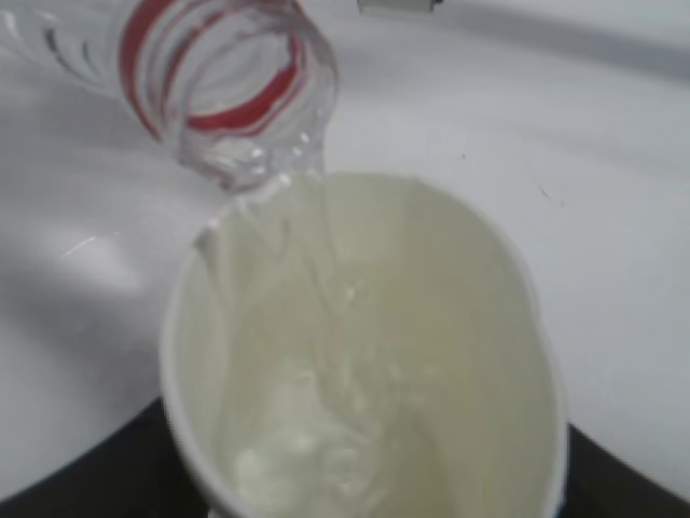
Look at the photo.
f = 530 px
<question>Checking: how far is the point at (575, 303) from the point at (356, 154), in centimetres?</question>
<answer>~12.5cm</answer>
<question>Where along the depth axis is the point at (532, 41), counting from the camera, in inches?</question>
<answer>It's 13.7in away.</answer>
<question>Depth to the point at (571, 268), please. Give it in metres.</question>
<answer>Roughly 0.244m from the viewpoint.</answer>
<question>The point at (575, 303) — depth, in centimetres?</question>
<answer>Its depth is about 23.2cm.</answer>
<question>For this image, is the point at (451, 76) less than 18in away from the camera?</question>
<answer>Yes</answer>
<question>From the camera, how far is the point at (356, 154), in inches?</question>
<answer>It's about 10.7in away.</answer>
